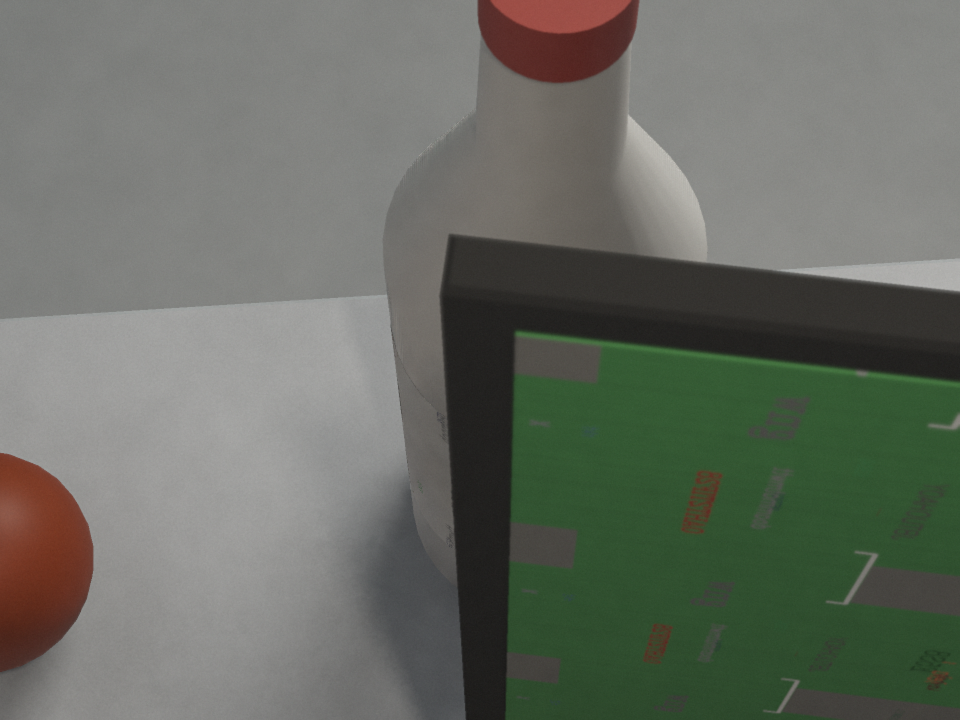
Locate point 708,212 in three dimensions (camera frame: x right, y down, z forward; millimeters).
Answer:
(198, -128, 1687)

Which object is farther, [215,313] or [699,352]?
[215,313]

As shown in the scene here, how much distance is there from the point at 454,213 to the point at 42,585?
8.29 inches

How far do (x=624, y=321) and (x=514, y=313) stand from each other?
0.013 metres

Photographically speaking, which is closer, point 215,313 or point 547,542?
point 547,542

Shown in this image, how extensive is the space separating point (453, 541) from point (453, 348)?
33.6cm

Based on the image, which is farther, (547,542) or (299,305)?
(299,305)

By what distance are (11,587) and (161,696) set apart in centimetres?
7.0

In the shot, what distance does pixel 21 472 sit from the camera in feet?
1.885

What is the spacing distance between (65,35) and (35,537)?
1.271m

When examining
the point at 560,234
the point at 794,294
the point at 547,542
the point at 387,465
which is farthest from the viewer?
the point at 387,465

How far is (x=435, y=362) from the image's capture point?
449 millimetres

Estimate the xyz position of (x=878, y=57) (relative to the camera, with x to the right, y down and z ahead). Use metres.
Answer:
(0.357, -0.271, 1.746)

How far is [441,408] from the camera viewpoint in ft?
1.556

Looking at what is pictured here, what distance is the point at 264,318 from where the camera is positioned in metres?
0.652

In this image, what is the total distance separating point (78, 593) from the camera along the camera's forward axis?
1.893ft

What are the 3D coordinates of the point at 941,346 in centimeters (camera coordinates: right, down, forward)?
(5.3, -0.2, 22.2)

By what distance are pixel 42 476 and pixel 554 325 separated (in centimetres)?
37.9

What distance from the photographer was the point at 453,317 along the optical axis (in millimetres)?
231

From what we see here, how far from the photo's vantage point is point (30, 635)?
56.6cm

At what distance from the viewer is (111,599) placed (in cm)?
61.5

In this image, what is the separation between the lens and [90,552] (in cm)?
58.5

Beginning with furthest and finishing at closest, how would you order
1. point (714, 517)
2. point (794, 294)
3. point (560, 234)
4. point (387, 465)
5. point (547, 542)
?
point (387, 465), point (560, 234), point (547, 542), point (714, 517), point (794, 294)
